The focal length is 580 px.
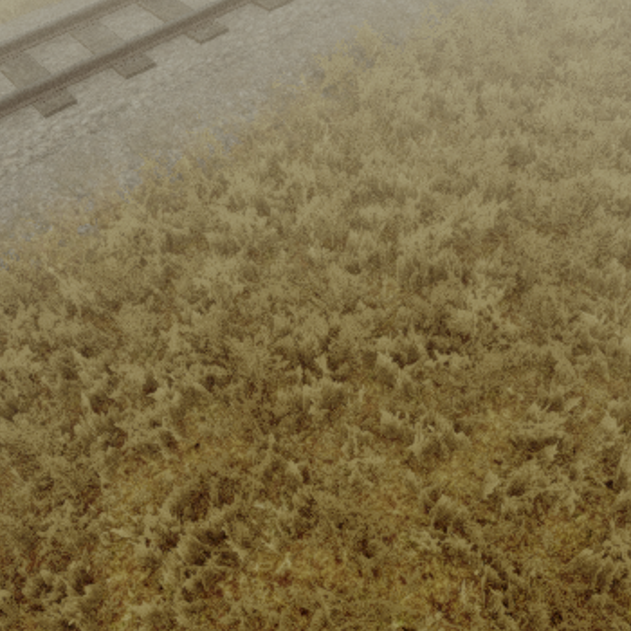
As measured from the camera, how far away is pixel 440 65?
28.0 feet

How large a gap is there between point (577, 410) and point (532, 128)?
4.01 m

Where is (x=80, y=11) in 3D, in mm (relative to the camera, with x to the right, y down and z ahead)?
(-3617, -4626, 9095)

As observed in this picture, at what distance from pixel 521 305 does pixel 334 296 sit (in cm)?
189

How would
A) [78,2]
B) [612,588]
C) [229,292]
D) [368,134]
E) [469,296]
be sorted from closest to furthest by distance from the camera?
[612,588] → [469,296] → [229,292] → [368,134] → [78,2]

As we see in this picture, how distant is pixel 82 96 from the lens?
313 inches

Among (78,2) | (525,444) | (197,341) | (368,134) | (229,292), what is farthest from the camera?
(78,2)

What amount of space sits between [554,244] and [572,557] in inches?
125

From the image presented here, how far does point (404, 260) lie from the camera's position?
19.7 feet

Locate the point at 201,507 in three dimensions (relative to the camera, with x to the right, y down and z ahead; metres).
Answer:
(-0.98, 1.66, 4.84)

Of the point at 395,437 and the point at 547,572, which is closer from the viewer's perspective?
the point at 547,572

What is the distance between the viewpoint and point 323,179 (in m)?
6.79

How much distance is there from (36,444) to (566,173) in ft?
20.2

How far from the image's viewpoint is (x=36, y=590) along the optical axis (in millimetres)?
4454

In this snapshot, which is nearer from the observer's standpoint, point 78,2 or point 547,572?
point 547,572

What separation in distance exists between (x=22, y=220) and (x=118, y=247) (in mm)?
1385

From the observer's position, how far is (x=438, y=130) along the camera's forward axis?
7840 mm

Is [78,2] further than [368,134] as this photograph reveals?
Yes

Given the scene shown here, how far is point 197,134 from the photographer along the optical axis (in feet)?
24.9

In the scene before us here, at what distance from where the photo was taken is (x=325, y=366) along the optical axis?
17.4 ft

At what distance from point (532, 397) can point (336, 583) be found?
239 centimetres

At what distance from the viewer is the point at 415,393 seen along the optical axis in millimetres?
5318

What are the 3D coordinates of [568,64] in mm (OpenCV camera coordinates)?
(3240, -3193, 7641)
